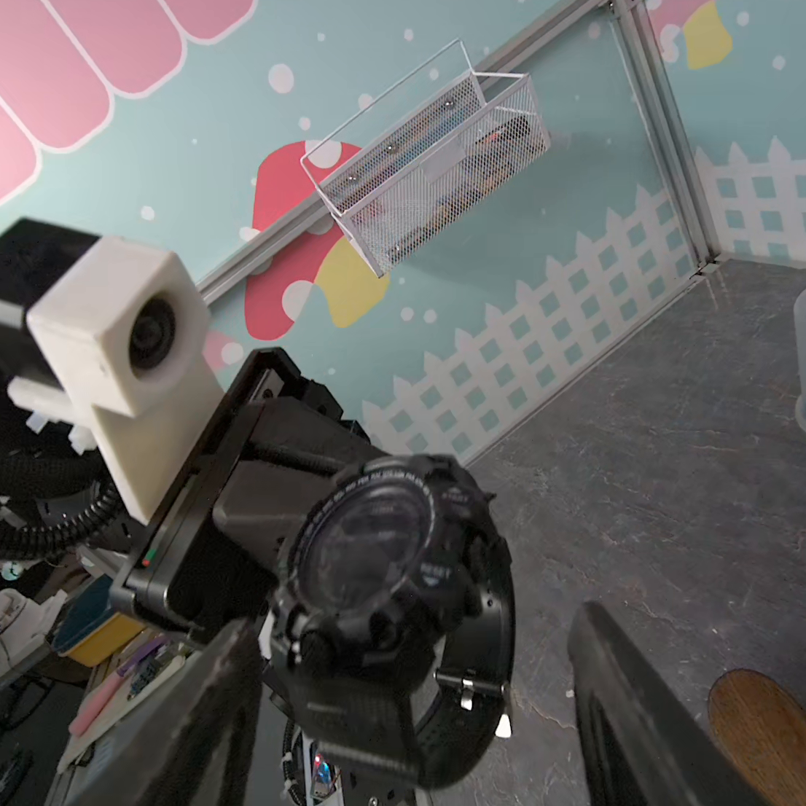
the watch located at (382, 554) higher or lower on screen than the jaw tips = higher
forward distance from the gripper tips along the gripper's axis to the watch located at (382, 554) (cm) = 2.0
